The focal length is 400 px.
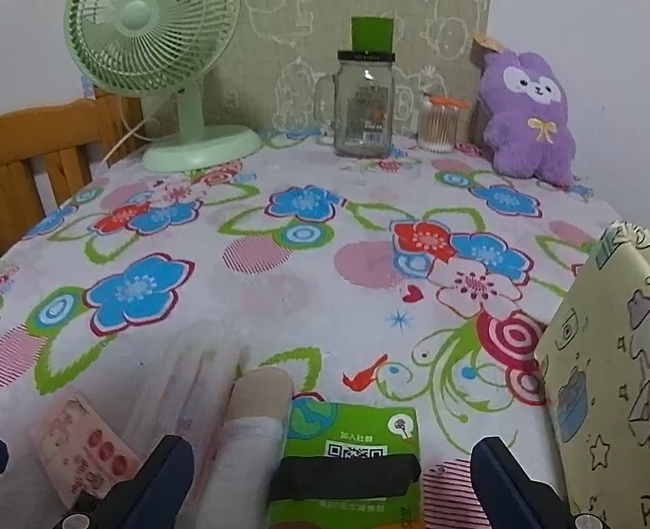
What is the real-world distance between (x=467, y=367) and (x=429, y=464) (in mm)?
66

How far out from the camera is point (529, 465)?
14.8 centimetres

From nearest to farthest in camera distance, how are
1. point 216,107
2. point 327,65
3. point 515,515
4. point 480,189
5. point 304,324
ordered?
point 515,515 → point 304,324 → point 480,189 → point 327,65 → point 216,107

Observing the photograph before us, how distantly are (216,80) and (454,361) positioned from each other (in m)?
0.578

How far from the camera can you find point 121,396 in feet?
0.605

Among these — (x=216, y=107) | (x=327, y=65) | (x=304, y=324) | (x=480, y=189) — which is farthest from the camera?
(x=216, y=107)

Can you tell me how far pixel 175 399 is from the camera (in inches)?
6.41

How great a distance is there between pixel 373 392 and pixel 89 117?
2.215 ft

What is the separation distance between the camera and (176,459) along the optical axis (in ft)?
0.313

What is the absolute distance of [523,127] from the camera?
0.456 m

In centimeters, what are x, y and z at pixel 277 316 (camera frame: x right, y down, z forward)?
(-2.9, 3.1, 23.8)

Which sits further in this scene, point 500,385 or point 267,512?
point 500,385

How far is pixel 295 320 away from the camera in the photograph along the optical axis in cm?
23.4

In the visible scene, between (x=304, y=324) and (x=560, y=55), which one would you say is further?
(x=560, y=55)

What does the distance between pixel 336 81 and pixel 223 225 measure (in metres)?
0.251

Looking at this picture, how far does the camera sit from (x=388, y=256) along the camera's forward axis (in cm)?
29.6

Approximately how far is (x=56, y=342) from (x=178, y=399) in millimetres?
126

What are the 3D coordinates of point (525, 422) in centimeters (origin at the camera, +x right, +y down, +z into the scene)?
(10.0, 7.5, 16.9)

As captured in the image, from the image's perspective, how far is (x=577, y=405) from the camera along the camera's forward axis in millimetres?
139

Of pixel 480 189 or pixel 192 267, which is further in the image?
pixel 480 189

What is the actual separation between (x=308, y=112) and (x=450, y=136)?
22.4 cm

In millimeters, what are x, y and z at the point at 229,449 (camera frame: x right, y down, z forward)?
(-38, 72, 143)

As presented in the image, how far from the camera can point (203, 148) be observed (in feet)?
1.602
